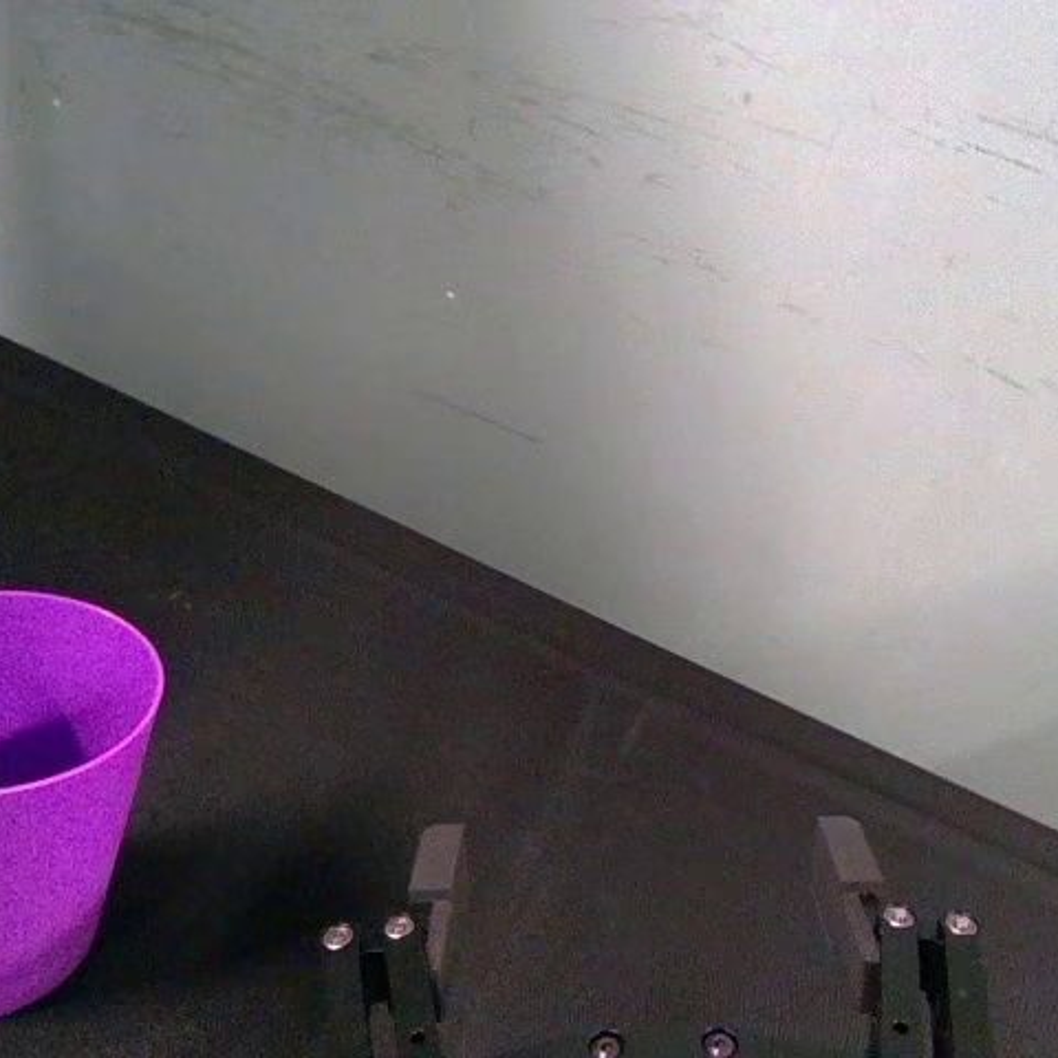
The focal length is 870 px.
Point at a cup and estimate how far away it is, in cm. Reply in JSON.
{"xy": [1, 794], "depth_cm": 16.0}
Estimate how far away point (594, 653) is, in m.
0.402
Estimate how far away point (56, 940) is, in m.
0.201
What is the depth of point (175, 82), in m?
0.731
